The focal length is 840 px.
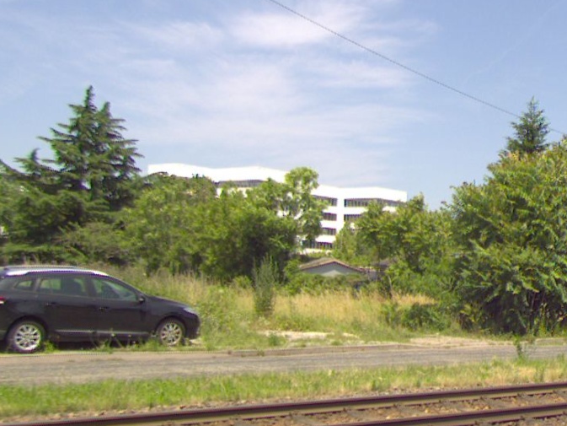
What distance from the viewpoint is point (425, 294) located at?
76.8ft

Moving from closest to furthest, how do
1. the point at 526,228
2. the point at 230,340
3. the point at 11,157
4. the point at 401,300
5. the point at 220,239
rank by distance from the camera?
the point at 230,340
the point at 526,228
the point at 401,300
the point at 220,239
the point at 11,157

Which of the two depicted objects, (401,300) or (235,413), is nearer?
(235,413)

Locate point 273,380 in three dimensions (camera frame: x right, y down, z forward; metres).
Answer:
(-0.12, 2.06, 10.88)

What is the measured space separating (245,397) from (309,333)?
1070cm

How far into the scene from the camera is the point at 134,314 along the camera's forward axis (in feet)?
56.4

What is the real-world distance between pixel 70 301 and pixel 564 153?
50.6ft

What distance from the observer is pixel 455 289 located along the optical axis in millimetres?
23493

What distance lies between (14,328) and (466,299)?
11652 mm

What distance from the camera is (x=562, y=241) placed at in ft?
71.7

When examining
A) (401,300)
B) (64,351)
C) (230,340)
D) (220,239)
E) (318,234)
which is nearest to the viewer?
(64,351)

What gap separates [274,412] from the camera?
920 centimetres

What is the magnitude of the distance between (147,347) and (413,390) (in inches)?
306

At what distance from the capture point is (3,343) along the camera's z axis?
56.0 ft

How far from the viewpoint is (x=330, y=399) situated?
378 inches

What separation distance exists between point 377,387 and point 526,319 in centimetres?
1282

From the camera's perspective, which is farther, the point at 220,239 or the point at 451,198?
the point at 220,239

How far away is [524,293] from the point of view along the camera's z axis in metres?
23.7

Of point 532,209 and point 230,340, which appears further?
point 532,209

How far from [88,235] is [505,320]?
62.6 m

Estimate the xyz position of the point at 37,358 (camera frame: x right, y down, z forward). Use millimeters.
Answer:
(-4096, 2440, 15348)

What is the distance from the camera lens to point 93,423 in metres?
8.28

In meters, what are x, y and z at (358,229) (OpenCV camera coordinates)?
(4.11, 0.82, 45.56)
